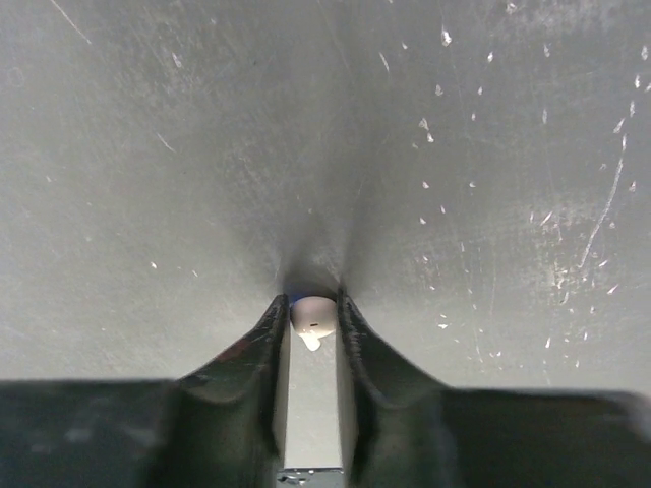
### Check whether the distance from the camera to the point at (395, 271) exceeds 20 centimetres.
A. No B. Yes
A. No

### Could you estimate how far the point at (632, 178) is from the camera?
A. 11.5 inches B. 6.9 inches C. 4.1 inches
C. 4.1 inches

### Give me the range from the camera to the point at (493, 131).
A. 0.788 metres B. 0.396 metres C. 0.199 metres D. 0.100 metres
D. 0.100 metres

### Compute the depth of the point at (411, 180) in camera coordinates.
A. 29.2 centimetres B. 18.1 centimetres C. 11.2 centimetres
C. 11.2 centimetres

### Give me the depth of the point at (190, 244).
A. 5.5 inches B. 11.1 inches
A. 5.5 inches

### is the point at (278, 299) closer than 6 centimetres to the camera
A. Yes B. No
B. No

